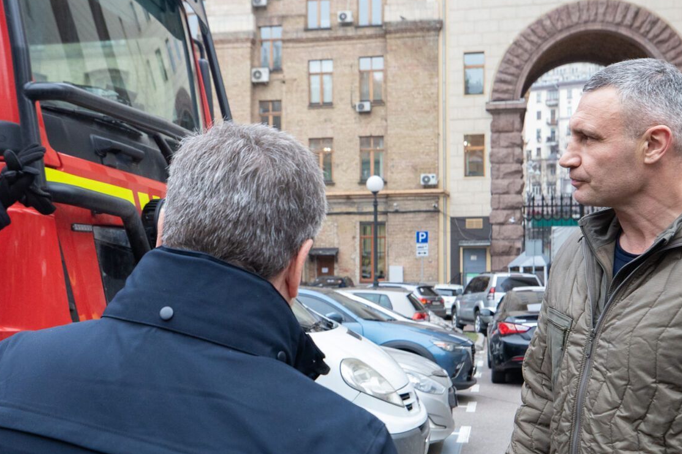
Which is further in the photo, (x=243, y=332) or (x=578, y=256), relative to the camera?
(x=578, y=256)

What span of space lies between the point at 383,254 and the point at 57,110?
32957mm

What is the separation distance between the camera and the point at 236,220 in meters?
1.34

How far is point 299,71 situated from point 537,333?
34173 millimetres

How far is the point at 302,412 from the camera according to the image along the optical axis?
1.21 metres

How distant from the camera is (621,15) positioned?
31911 millimetres

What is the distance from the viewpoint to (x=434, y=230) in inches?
1358

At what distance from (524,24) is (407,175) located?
7053 mm

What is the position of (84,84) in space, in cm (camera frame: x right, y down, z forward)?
(-92, -51, 311)

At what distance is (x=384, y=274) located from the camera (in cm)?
3569

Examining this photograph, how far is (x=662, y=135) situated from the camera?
219cm

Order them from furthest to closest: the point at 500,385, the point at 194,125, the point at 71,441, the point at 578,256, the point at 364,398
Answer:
the point at 500,385 > the point at 364,398 > the point at 194,125 > the point at 578,256 > the point at 71,441

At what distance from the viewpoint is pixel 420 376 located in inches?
308

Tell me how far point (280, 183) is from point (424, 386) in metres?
6.43

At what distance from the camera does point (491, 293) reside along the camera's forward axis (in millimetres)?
22235

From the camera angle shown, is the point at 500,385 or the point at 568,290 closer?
the point at 568,290

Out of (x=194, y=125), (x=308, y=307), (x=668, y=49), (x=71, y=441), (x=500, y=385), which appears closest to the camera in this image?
(x=71, y=441)

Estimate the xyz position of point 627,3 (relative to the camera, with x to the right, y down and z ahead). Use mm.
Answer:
(9988, -7790, 31870)

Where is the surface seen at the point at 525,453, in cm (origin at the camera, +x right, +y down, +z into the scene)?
(52, 64, 247)

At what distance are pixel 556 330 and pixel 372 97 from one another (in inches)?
1323

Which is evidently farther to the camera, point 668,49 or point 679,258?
point 668,49

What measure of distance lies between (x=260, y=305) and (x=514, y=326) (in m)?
11.6

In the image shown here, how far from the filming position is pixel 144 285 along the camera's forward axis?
130 centimetres
